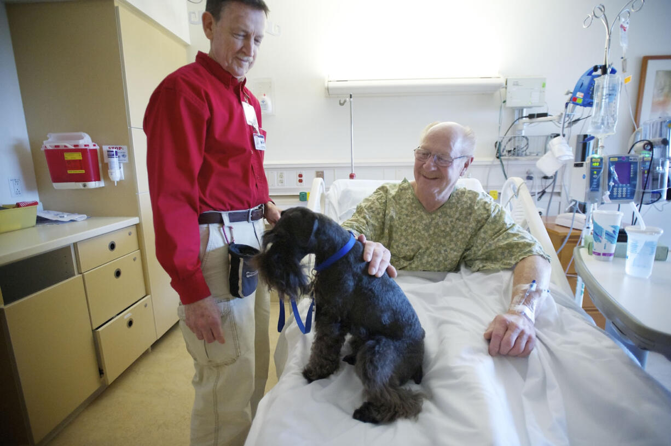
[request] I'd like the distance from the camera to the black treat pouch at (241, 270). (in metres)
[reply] 0.99
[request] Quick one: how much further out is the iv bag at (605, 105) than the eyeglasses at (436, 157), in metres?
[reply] 0.26
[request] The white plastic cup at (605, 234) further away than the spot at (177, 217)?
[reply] yes
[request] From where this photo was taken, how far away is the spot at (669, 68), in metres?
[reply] 2.22
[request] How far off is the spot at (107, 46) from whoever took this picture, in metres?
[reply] 1.70
